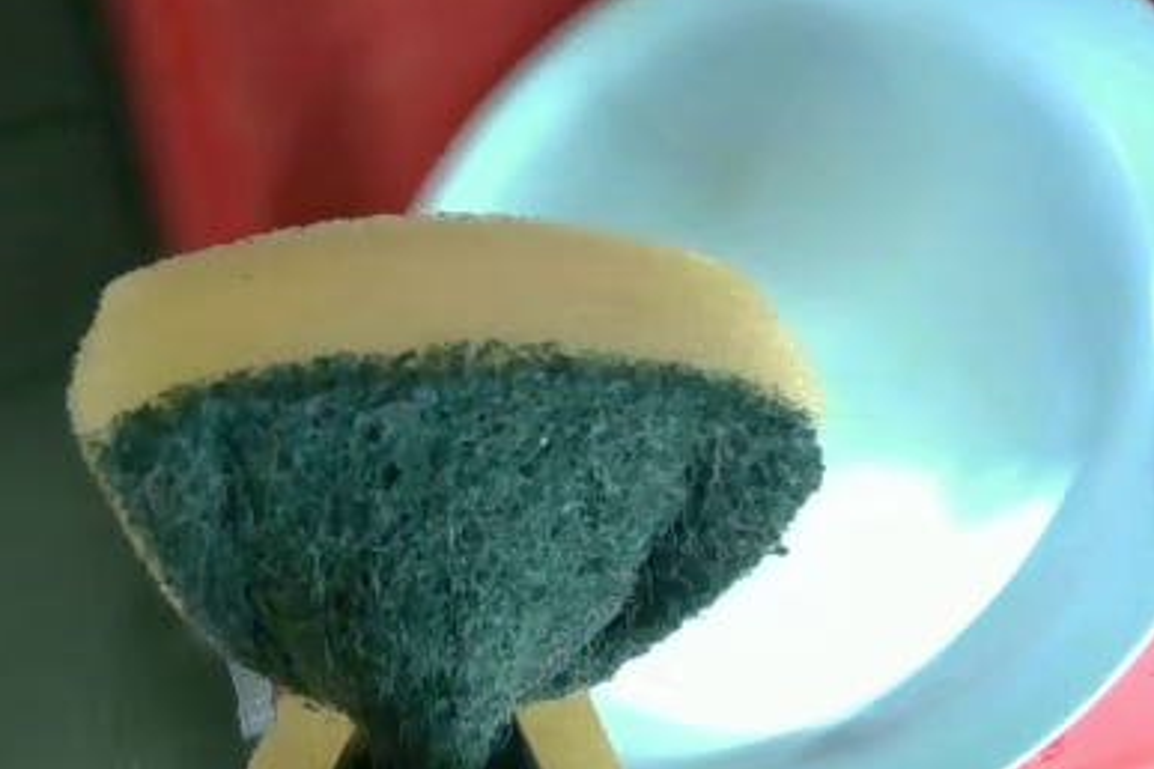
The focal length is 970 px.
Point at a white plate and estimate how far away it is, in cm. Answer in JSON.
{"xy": [878, 105], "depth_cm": 18.1}
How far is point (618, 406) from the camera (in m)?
0.067
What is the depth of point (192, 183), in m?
0.164
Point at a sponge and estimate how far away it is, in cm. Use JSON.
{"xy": [448, 427], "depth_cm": 6.5}
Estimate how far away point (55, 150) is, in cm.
15.9
